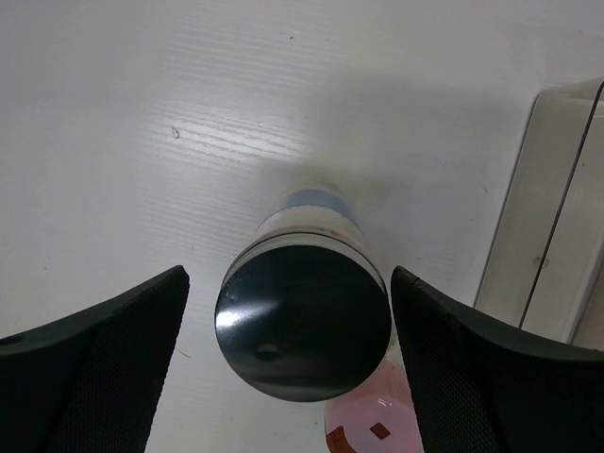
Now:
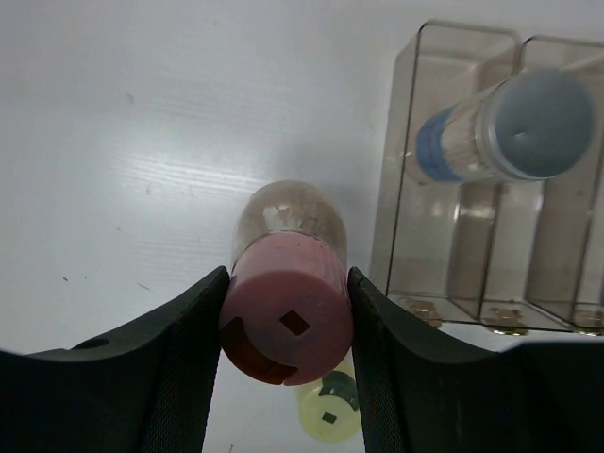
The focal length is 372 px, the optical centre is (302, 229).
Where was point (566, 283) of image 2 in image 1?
out of view
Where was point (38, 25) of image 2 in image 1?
[64, 32]
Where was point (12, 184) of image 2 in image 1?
[35, 226]
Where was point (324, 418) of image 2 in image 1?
moved
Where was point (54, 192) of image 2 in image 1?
[82, 239]
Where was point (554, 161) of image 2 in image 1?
out of view
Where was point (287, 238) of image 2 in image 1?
moved
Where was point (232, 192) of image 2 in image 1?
hidden
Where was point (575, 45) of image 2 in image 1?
out of view
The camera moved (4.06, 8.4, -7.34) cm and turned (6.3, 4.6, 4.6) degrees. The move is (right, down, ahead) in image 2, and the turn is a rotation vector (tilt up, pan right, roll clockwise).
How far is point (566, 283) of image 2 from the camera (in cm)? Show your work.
Match in image 1: out of view, so can't triangulate
Estimated depth ≈ 36.6 cm
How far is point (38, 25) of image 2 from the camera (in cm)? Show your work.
Match in image 1: (64, 32)
Lens distortion: small
With the camera's turn undone = (64, 32) rotated by (-6.3, -4.6, -4.6) degrees = (19, 93)
Disparity in y = 93 - 25 = 68 px
Pixels from centre = 93 - 229 = -136 px
Depth = (focal length * move down - pixels from centre * move ahead) / disparity = (372 * 8.4 - (-136) * (-7.34)) / 68 = (3124.8 - 998.24) / 68 = 2126.56 / 68 = 31.3 cm
